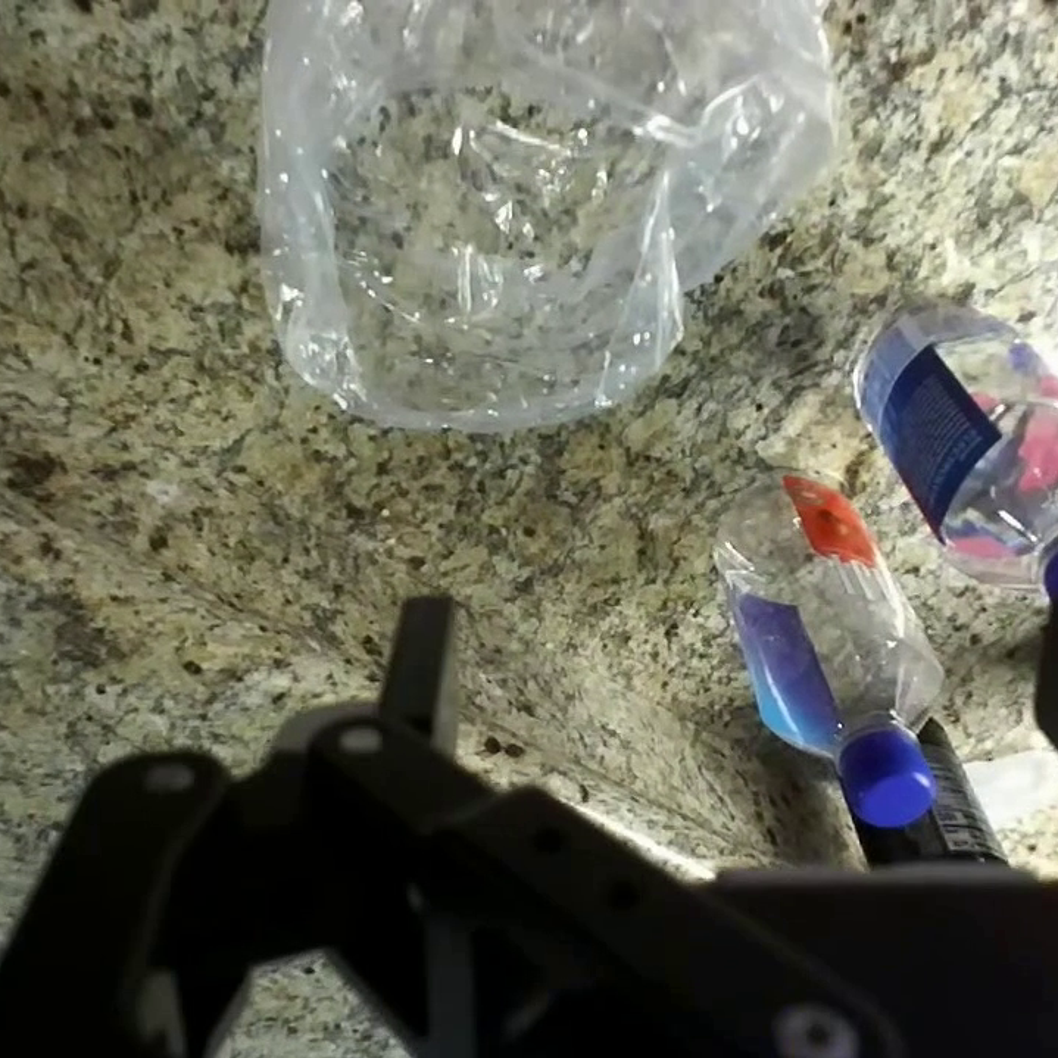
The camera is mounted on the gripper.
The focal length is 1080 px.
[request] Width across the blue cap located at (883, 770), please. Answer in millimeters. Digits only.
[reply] 30
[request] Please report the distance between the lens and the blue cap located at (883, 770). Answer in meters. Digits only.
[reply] 0.380
